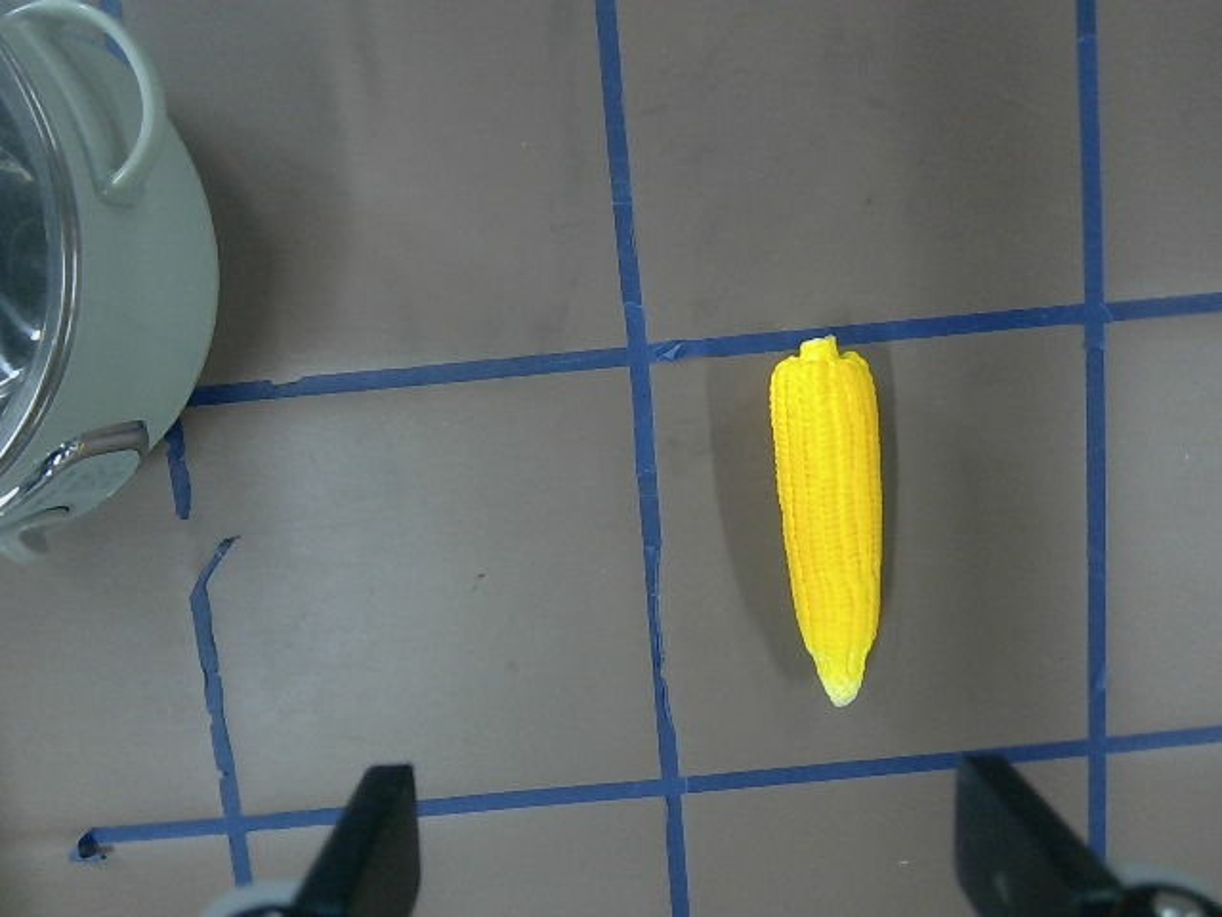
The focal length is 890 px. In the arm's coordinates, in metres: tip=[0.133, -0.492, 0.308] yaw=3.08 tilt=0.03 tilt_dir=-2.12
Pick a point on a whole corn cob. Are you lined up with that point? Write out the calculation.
Whole corn cob: at (827, 518)
Where the gripper would land: (634, 525)
Error right in the image: about 0.092 m
Error up in the image: about 0.008 m
Image right, in the arm's axes = (cos(yaw), sin(yaw)) = (cos(3.08), sin(3.08)) = (-0.998, 0.062)
Image up, in the arm's axes = (-sin(yaw), cos(yaw)) = (-0.062, -0.998)
Move = error right * image right + error up * image up = 0.092 * (-0.998, 0.062) + 0.008 * (-0.062, -0.998) = (-0.092, -0.002) m
New position = tip + move = (0.133, -0.492) + (-0.092, -0.002) = (0.041, -0.494) m
Length of the move = sqrt((-0.092)^2 + (-0.002)^2) = 0.092 m
Lined up (within 0.02 m)? 0.092 >= 0.02, so no
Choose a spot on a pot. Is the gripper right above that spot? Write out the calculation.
Pot: at (163, 287)
Where the gripper would land: (634, 525)
Error right in the image: about -0.196 m
Error up in the image: about 0.119 m
Image right, in the arm's axes = (cos(yaw), sin(yaw)) = (cos(3.08), sin(3.08)) = (-0.998, 0.062)
Image up, in the arm's axes = (-sin(yaw), cos(yaw)) = (-0.062, -0.998)
Move = error right * image right + error up * image up = -0.196 * (-0.998, 0.062) + 0.119 * (-0.062, -0.998) = (0.188, -0.131) m
New position = tip + move = (0.133, -0.492) + (0.188, -0.131) = (0.321, -0.623) m
Length of the move = sqrt(0.188^2 + (-0.131)^2) = 0.229 m
Lined up (within 0.02 m)? 0.229 >= 0.02, so no
